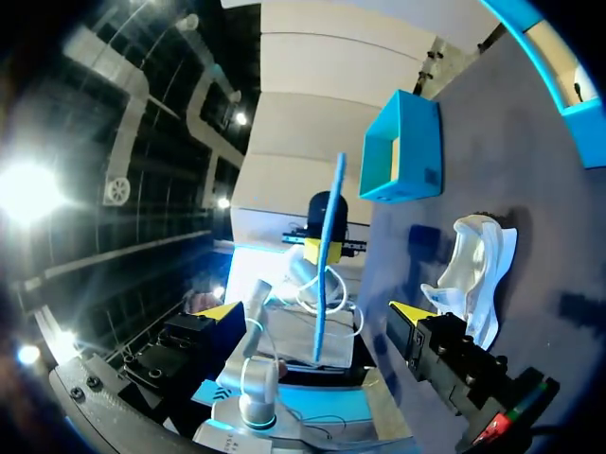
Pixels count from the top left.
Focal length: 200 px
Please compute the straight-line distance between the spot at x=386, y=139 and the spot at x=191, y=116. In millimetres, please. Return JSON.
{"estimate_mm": 4419}
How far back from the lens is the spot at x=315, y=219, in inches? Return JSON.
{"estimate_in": 13.4}
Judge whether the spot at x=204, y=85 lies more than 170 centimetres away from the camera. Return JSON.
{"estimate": true}
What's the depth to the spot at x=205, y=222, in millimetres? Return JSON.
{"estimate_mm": 4768}
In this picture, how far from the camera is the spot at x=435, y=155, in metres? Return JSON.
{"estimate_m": 0.444}
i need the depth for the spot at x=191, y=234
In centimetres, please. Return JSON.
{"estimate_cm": 437.2}
